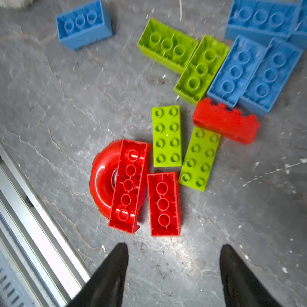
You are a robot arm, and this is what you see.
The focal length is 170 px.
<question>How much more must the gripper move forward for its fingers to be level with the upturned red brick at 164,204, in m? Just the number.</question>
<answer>0.086</answer>
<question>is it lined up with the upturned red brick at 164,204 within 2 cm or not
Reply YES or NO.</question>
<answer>NO.</answer>
